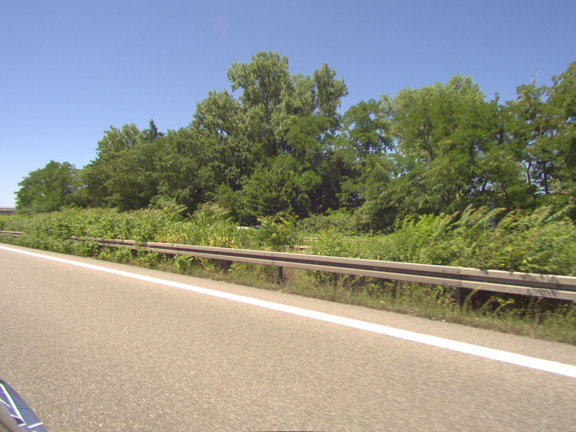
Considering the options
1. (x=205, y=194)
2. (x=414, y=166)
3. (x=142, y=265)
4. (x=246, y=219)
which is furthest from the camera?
(x=205, y=194)

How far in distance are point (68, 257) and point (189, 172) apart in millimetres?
46492

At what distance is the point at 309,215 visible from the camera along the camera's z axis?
46.2m

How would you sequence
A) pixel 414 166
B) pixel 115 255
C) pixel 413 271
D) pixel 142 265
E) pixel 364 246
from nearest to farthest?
pixel 413 271
pixel 364 246
pixel 142 265
pixel 115 255
pixel 414 166

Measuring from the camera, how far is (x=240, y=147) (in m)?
51.3

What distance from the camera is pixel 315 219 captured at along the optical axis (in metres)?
39.9

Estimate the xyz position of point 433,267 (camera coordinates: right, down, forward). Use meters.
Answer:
(2.31, 0.79, 5.65)

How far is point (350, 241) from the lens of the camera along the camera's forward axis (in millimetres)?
7881

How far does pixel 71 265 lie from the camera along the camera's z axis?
1210cm

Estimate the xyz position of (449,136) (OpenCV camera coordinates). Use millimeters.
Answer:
(14291, -6834, 31541)

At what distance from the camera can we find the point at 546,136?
25.6 meters

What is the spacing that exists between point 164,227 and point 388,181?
2488 cm

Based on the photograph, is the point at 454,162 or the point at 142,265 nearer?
the point at 142,265

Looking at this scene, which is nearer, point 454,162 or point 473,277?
point 473,277

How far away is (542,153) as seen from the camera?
28412mm

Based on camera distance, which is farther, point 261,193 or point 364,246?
point 261,193

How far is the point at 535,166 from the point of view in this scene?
30.4 m

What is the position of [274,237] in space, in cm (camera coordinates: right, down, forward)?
(-37, 57, 1011)

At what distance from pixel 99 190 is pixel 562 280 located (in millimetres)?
81545

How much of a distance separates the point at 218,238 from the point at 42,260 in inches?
330

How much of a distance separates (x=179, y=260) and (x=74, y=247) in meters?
8.54

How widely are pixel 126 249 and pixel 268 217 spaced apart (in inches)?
219

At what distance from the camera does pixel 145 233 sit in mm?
12298
